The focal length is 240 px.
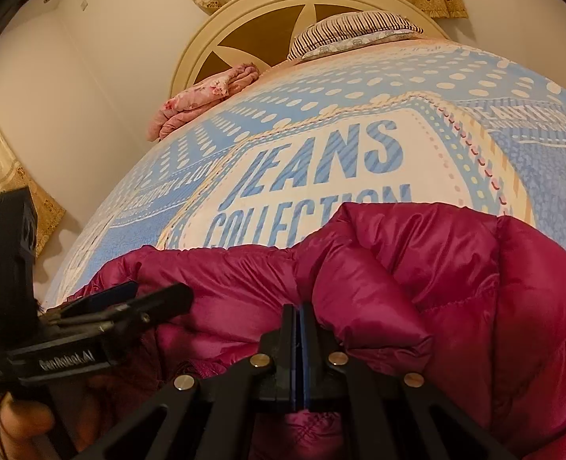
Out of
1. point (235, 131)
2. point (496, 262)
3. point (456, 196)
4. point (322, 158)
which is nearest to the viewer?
point (496, 262)

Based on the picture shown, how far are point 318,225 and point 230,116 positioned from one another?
1.720ft

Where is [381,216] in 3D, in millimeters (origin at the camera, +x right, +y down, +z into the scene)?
(46, -7, 108)

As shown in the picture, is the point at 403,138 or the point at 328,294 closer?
the point at 328,294

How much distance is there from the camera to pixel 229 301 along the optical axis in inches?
5.20

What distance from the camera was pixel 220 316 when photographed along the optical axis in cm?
12.7

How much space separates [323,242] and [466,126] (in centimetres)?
16.8

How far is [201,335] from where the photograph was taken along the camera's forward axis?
128mm

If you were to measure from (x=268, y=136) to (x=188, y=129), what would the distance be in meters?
0.614

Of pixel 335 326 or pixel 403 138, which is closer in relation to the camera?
pixel 335 326

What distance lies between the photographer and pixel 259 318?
0.120 metres

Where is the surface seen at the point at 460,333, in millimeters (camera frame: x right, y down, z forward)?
(71, 40, 72)

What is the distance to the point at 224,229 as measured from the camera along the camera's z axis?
20.8 cm

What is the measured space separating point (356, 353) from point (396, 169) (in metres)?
0.133

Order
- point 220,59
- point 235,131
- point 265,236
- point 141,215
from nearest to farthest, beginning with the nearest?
point 265,236
point 141,215
point 235,131
point 220,59

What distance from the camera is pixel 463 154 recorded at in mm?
137

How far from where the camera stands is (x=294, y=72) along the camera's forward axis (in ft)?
2.416

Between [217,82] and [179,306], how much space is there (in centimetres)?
104.5

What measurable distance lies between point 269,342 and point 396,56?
26.99 inches

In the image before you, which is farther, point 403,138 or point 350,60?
point 350,60

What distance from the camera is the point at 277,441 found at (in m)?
0.069

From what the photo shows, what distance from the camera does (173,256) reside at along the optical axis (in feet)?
0.557

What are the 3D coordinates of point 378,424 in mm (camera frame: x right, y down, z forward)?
(22, 46, 41)
